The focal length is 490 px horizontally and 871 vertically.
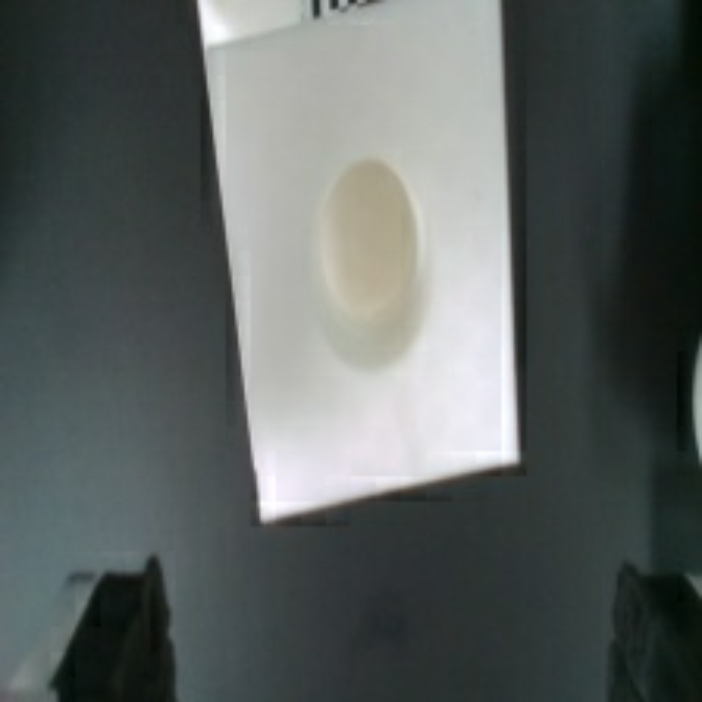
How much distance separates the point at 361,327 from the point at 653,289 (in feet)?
0.374

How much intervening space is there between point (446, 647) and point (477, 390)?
0.330ft

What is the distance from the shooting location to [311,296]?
3.95 inches

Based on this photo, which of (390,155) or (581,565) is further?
(581,565)

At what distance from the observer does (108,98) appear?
0.510ft

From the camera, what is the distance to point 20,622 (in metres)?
0.180

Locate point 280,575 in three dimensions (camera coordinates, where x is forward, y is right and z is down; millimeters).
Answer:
(179, -27, 47)

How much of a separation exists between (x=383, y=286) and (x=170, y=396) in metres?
0.092

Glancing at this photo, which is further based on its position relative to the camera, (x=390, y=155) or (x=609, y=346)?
(x=609, y=346)

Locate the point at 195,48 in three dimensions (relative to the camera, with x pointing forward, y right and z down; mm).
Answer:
(154, -50, -52)

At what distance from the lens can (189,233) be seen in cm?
16.1

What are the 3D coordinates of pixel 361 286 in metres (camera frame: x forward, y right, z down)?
(0.110, 0.001, -0.007)

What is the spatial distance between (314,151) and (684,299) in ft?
0.455

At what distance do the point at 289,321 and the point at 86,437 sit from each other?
0.352 feet

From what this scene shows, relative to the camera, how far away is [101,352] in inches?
6.55

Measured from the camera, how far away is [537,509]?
177mm

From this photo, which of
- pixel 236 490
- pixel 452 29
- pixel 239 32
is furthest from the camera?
pixel 236 490

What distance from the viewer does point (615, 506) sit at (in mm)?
178

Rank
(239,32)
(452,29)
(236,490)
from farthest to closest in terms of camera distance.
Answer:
(236,490) > (239,32) > (452,29)

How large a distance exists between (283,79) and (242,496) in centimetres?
10.2

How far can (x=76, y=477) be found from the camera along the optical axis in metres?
0.172

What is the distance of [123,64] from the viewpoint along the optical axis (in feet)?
0.506

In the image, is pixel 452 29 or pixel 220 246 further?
pixel 220 246
